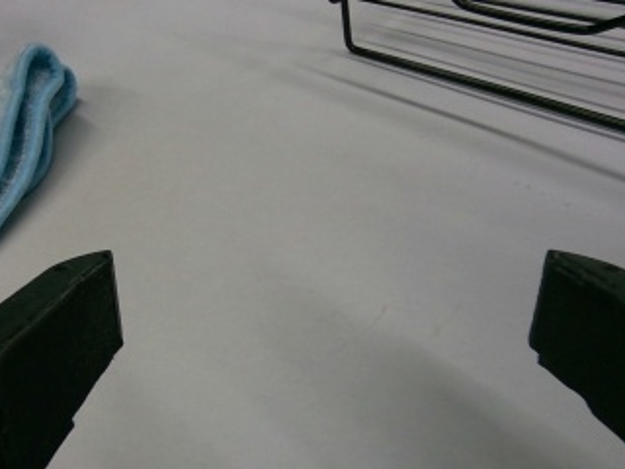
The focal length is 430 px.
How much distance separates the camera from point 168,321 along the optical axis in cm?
15.9

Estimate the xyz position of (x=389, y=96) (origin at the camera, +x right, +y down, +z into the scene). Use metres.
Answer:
(0.040, -0.072, 0.223)

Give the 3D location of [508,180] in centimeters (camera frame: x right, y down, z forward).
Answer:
(8.0, -2.2, 18.0)

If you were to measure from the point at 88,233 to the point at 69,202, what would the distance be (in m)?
0.029

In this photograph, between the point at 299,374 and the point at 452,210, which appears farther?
the point at 452,210

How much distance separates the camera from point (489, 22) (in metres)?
0.252

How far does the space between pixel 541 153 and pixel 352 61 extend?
11.7 centimetres

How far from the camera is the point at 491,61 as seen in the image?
0.229m

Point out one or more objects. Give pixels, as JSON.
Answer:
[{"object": "black wire rack", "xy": [555, 59]}]

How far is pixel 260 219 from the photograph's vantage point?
184 millimetres

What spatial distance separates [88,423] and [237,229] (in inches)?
3.55

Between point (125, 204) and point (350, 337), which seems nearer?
point (350, 337)

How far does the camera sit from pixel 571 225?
0.534 feet

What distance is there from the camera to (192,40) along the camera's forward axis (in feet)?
0.961

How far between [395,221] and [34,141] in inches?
7.24

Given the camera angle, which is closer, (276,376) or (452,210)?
(276,376)

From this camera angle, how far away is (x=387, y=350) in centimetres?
14.2

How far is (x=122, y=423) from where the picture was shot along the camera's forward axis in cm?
13.8
